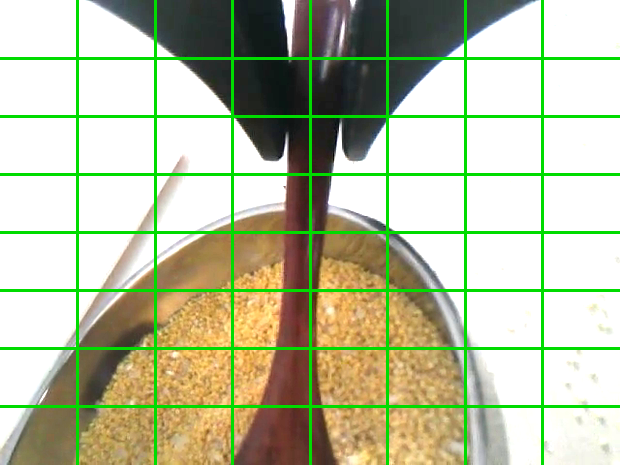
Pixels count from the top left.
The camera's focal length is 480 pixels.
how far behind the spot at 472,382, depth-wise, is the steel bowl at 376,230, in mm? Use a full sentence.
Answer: Depth-wise, the steel bowl at 376,230 exceeds the spot at 472,382 by 29mm.
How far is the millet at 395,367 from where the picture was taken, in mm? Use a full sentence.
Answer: The range from the camera to the millet at 395,367 is 112mm.
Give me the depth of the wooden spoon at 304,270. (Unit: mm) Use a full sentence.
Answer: In this image, the depth of the wooden spoon at 304,270 is roughly 105mm.
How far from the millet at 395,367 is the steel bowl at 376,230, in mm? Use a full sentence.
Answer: The distance of the steel bowl at 376,230 from the millet at 395,367 is about 32mm.
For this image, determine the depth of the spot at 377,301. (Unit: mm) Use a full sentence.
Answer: Relative to the camera, the spot at 377,301 sits at a depth of 125mm.
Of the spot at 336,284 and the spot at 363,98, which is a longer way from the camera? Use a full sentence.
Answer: Of the spot at 336,284 and the spot at 363,98, the more distant from the viewpoint is the spot at 336,284.
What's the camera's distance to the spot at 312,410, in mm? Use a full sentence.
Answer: From the look of it, the spot at 312,410 is 104mm from the camera.
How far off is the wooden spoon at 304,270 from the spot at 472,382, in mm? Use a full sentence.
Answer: Measured in 3D, the distance from the spot at 472,382 to the wooden spoon at 304,270 is 41mm.
